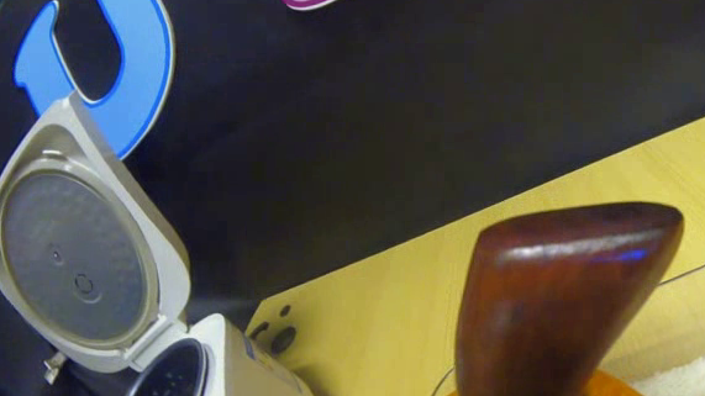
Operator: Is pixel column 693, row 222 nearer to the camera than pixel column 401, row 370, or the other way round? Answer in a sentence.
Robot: Comparing pixel column 401, row 370 with pixel column 693, row 222, the nearer to the camera is pixel column 693, row 222.
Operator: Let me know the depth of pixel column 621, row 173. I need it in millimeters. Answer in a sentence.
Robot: Relative to the camera, pixel column 621, row 173 sits at a depth of 380 mm.
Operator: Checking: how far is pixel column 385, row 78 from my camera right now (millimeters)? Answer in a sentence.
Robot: The camera sees pixel column 385, row 78 at a depth of 374 mm.
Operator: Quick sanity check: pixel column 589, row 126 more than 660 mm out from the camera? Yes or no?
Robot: no
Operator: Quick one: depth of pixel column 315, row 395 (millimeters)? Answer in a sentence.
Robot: Looking through the camera, pixel column 315, row 395 is about 404 mm away.
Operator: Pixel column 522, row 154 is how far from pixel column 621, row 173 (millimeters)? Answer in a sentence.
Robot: In the real scene, pixel column 621, row 173 and pixel column 522, row 154 are separated by 122 mm, point to point.
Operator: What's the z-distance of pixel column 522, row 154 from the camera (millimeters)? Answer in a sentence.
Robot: In camera coordinates, pixel column 522, row 154 has a depth of 422 mm.
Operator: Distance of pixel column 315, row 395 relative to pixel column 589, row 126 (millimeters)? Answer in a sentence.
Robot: A straight line from pixel column 589, row 126 to pixel column 315, row 395 would be 470 mm long.
